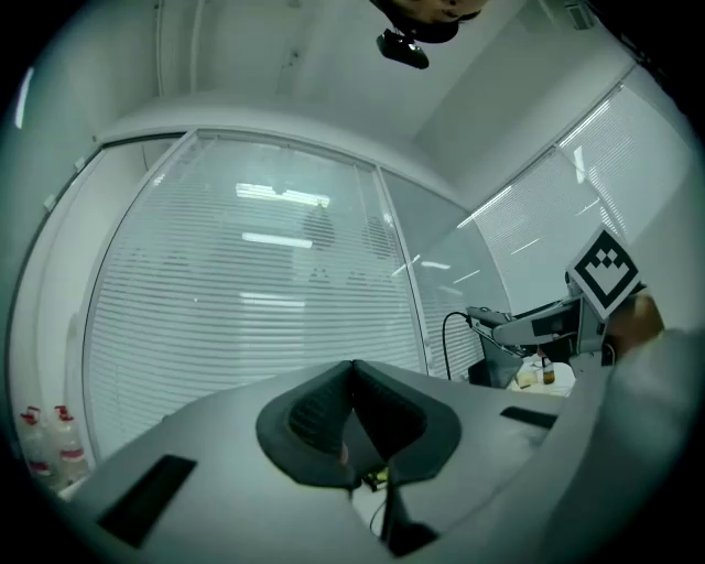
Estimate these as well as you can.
> Along the viewing direction, how far away is pixel column 507, row 247?
A: 557.7 cm
B: 274.0 cm
C: 134.6 cm
D: 1135.3 cm
C: 134.6 cm
> Along the viewing direction, how far away is pixel column 472, row 187?
A: 317.7 cm
B: 162.8 cm
B: 162.8 cm
> Along the viewing direction, how far away is pixel column 442, row 257?
A: 214.7 cm
B: 100.2 cm
B: 100.2 cm
> Along the viewing direction, how far away is pixel column 310, row 221?
A: 22.2 cm
B: 39.0 cm
C: 68.4 cm
C: 68.4 cm
> Along the viewing direction, how far away is pixel column 209, row 291?
A: 60.8 cm
B: 29.3 cm
C: 87.5 cm
D: 42.2 cm
D: 42.2 cm
> Along the viewing direction, how far away is pixel column 236, row 229?
A: 53.0 cm
B: 26.5 cm
C: 13.3 cm
A: 53.0 cm
> depth from camera for pixel column 325, row 162
A: 400.6 cm
B: 150.0 cm
C: 91.7 cm
D: 245.1 cm
C: 91.7 cm
> Pixel column 442, row 257 and pixel column 236, row 229: distance?
A: 111.8 cm
B: 51.8 cm
C: 241.3 cm
D: 24.0 cm
A: 111.8 cm
